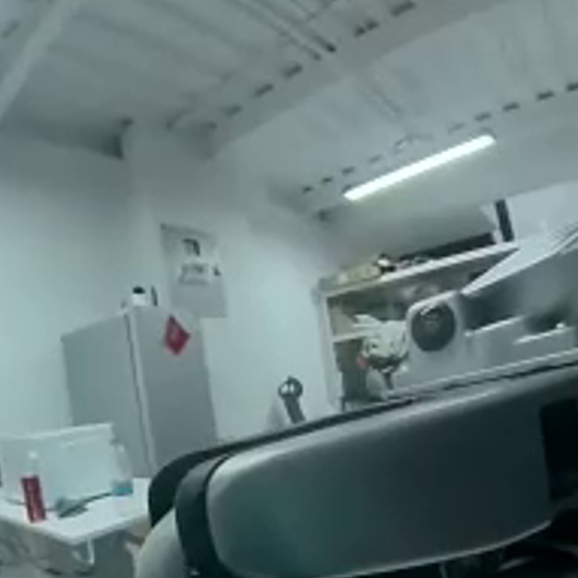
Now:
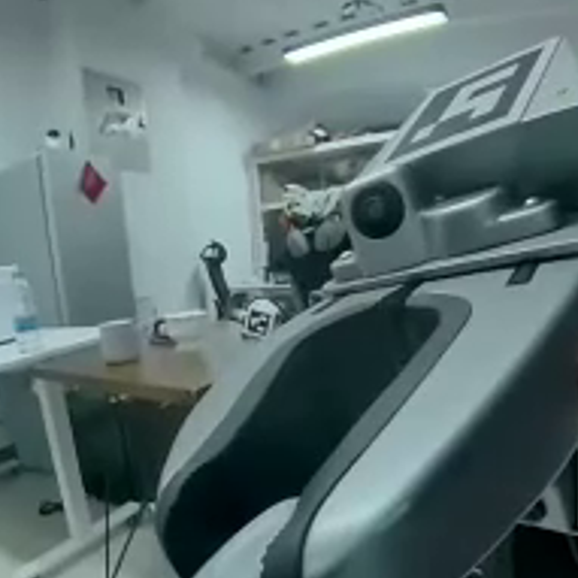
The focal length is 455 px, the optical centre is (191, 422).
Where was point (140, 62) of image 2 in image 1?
[212, 213]
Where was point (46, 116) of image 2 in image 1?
[131, 273]
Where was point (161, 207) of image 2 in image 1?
[240, 349]
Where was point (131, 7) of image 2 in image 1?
[201, 162]
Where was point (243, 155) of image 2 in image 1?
[313, 291]
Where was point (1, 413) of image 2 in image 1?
[93, 567]
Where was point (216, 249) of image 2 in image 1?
[292, 385]
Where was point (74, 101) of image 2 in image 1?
[154, 256]
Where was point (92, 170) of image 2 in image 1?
[175, 324]
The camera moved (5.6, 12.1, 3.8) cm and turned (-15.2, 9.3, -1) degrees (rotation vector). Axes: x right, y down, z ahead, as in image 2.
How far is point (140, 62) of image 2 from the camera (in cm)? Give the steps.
Same point in image 1: (212, 213)
Lens distortion: too large to triangulate
Depth ≈ 252.5 cm
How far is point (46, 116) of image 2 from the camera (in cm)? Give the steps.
Same point in image 1: (131, 273)
Lens distortion: too large to triangulate
Depth ≈ 226.4 cm
